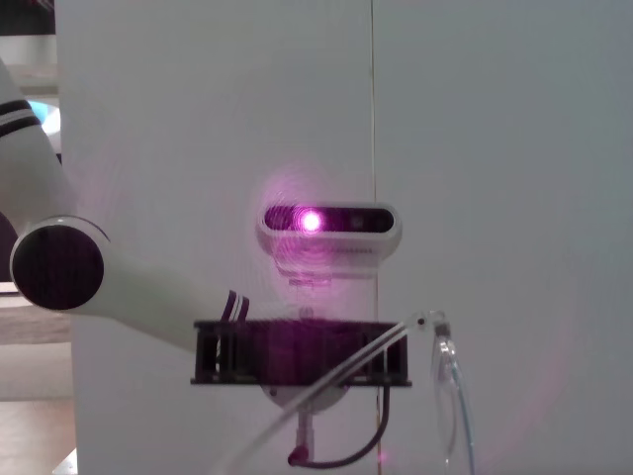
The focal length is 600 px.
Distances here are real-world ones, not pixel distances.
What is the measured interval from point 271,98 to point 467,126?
0.822ft

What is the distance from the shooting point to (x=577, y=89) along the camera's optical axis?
2.482 feet

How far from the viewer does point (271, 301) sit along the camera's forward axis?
785 millimetres

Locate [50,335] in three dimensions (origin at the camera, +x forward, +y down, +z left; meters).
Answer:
(5.160, 0.830, 2.322)

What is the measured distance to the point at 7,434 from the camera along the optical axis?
130.16 inches

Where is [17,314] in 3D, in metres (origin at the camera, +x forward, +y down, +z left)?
(5.932, 0.740, 2.998)

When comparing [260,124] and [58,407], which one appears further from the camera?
[58,407]

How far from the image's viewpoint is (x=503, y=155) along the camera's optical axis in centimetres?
76.5

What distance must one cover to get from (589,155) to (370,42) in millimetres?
312

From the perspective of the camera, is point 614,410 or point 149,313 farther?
point 614,410

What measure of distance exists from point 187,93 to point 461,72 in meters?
0.345

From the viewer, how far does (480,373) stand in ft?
2.586

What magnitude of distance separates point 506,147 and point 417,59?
158mm

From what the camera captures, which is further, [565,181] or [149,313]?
[565,181]

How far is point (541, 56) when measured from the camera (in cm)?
75.2

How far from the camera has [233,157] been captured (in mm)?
768

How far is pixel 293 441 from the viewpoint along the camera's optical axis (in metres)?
0.797
